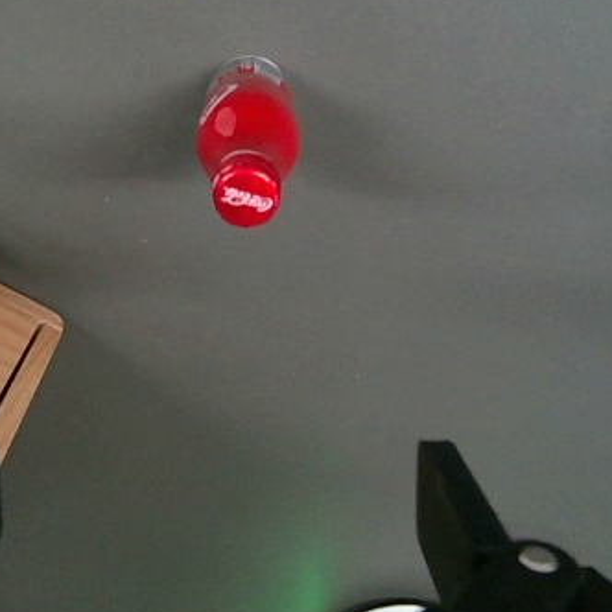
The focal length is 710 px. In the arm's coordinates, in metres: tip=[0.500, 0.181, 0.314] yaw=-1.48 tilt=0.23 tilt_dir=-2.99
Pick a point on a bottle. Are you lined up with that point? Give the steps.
Bottle: at (249, 137)
Where the gripper would land: (216, 219)
Error right in the picture ≈ 0.015 m
Error up in the picture ≈ 0.023 m
Picture right, in the arm's axes = (cos(yaw), sin(yaw)) = (cos(-1.48), sin(-1.48)) = (0.091, -0.996)
Picture up, in the arm's axes = (-sin(yaw), cos(yaw)) = (0.996, 0.091)
Move = error right × picture right + error up × picture up = 0.015 × (0.091, -0.996) + 0.023 × (0.996, 0.091) = (0.024, -0.013) m
New position = tip + move = (0.500, 0.181) + (0.024, -0.013) = (0.524, 0.168) m
Distance to move = √(0.024² + (-0.013)²) = 0.027 m
Lined up (within 0.02 m)? 0.027 ≥ 0.02, so no
